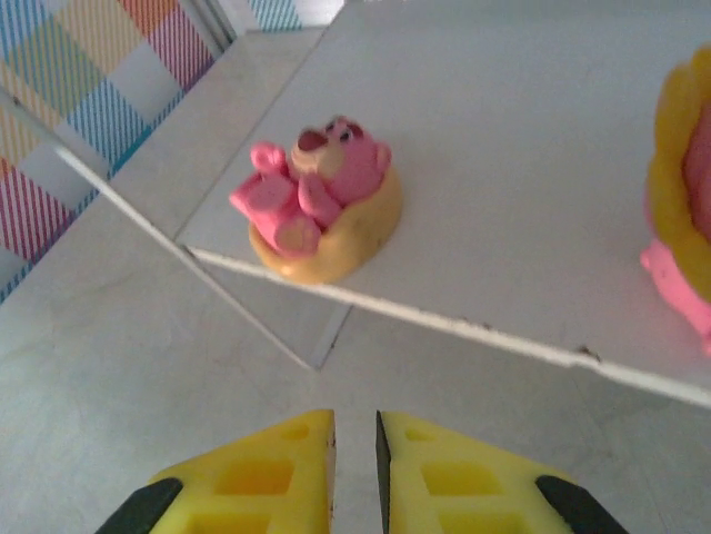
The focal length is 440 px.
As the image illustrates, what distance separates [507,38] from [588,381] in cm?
19.9

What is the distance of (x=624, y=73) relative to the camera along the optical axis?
169mm

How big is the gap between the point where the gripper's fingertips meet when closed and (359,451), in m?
0.212

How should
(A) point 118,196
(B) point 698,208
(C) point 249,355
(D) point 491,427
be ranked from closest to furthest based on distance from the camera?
(B) point 698,208 → (A) point 118,196 → (D) point 491,427 → (C) point 249,355

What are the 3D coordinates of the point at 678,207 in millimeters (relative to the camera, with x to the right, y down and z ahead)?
(62, -12, 82)

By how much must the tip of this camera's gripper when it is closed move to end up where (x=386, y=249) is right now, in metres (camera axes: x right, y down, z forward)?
(0.012, -0.042, 0.070)

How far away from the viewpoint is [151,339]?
0.404m

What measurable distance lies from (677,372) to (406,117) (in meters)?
0.144

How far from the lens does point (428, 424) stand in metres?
0.082

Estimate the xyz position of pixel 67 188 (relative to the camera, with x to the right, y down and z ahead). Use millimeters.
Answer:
(-392, -111, 599)

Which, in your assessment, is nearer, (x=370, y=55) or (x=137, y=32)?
(x=370, y=55)

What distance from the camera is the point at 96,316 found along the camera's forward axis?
449 millimetres

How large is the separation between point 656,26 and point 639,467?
21.6 cm

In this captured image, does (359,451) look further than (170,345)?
No

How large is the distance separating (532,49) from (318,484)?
205mm

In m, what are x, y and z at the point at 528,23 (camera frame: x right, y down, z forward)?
(0.085, -0.117, 0.207)

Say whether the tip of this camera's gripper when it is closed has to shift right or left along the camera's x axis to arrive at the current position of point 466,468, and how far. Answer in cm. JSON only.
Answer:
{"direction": "right", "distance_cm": 1.7}

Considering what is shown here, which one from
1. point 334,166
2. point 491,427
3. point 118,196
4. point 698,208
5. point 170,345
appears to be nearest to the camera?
point 698,208

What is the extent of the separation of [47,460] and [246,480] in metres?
0.405

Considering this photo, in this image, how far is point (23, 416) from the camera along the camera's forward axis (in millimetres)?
405

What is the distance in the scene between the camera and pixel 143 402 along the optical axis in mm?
369

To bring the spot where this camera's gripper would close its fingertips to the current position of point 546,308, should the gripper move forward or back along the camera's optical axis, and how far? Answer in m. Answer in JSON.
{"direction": "forward", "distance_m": 0.037}

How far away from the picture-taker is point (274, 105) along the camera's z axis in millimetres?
245

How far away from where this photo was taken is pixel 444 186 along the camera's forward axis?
17.0 cm

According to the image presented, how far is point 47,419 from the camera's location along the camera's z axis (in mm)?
394

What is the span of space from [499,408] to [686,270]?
20.9cm

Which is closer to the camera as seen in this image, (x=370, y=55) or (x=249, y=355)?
(x=370, y=55)
